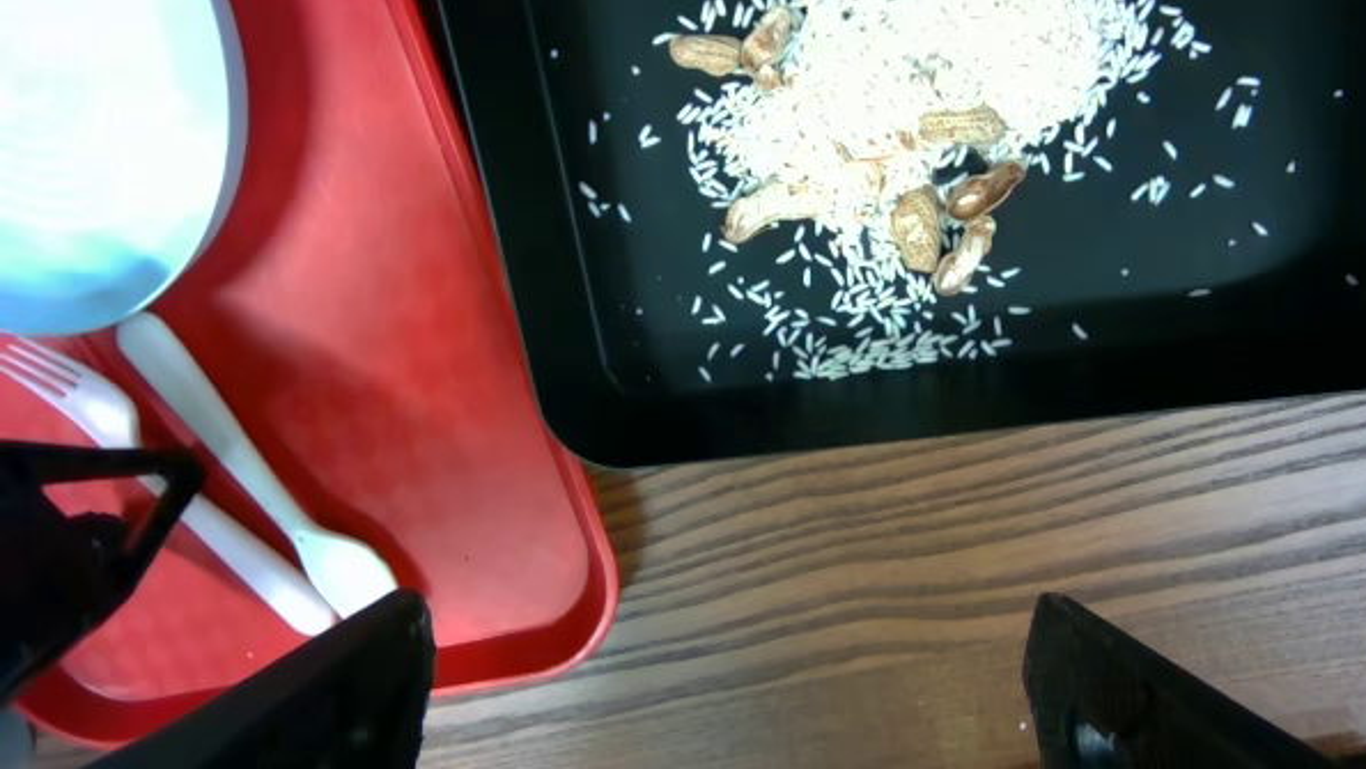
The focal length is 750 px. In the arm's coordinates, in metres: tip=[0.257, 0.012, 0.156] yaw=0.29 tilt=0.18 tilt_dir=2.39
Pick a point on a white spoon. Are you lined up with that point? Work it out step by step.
White spoon: at (350, 572)
Going straight down, the gripper lands at: (775, 329)
Error right in the image ≈ -0.165 m
Error up in the image ≈ -0.103 m
Image right, in the arm's axes = (cos(yaw), sin(yaw)) = (cos(0.29), sin(0.29)) = (0.958, 0.286)
Image up, in the arm's axes = (-sin(yaw), cos(yaw)) = (-0.286, 0.958)
Move = error right × image right + error up × image up = -0.165 × (0.958, 0.286) + (-0.103) × (-0.286, 0.958) = (-0.129, -0.146) m
New position = tip + move = (0.257, 0.012) + (-0.129, -0.146) = (0.128, -0.134) m
Length of the move = √((-0.129)² + (-0.146)²) = 0.195 m
Lined up (within 0.02 m)? 0.195 ≥ 0.02, so no
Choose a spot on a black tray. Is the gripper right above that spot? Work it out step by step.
Black tray: at (1339, 21)
Going straight down, the gripper lands at: (775, 329)
Error right in the image ≈ 0.155 m
Error up in the image ≈ 0.094 m
Image right, in the arm's axes = (cos(yaw), sin(yaw)) = (cos(0.29), sin(0.29)) = (0.958, 0.286)
Image up, in the arm's axes = (-sin(yaw), cos(yaw)) = (-0.286, 0.958)
Move = error right × image right + error up × image up = 0.155 × (0.958, 0.286) + 0.094 × (-0.286, 0.958) = (0.122, 0.134) m
New position = tip + move = (0.257, 0.012) + (0.122, 0.134) = (0.379, 0.146) m
Length of the move = √(0.122² + 0.134²) = 0.181 m
Lined up (within 0.02 m)? 0.181 ≥ 0.02, so no
